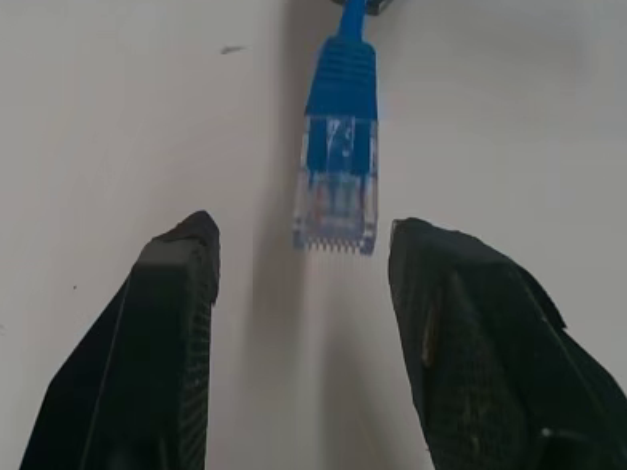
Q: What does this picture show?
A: A blue cable with a clear plastic network-style plug hangs down from the top over a pale surface, with two dark gripper fingers reaching in from below.
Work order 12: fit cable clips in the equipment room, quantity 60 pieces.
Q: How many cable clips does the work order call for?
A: The work order calls for 60 pieces.
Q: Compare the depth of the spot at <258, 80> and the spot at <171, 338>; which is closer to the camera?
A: The spot at <171, 338>.
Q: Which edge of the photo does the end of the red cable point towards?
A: The cable is blue rather than red, and its end points towards the bottom edge of the photo.
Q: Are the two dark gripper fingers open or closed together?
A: The gripper fingers are open, with a clear gap between them.
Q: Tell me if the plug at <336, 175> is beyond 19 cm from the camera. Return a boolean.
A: False
